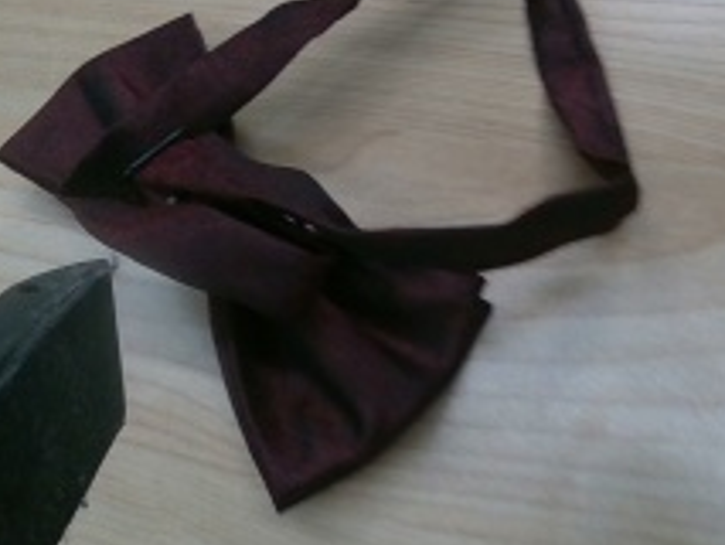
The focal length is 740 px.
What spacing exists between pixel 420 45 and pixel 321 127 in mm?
33

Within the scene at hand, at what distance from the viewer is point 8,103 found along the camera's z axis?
0.20 metres

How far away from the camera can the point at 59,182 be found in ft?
0.60

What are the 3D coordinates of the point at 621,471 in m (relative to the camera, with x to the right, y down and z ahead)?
(0.049, 0.038, 0.140)

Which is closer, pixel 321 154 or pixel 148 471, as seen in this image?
pixel 148 471

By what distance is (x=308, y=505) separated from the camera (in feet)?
0.49

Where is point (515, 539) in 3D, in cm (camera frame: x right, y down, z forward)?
(2.9, 5.0, 13.9)

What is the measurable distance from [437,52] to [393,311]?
71 mm

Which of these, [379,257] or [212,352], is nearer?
[379,257]

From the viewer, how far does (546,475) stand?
0.466ft

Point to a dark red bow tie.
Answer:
(331, 311)

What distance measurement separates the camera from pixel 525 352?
0.497 feet

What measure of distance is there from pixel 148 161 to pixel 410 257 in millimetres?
70

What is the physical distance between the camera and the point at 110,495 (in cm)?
15.6

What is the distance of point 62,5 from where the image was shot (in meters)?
0.21

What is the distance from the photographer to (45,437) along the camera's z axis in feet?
0.26

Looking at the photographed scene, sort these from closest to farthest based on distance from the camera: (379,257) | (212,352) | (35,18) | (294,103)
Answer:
(379,257), (212,352), (294,103), (35,18)

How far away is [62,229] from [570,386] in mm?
126
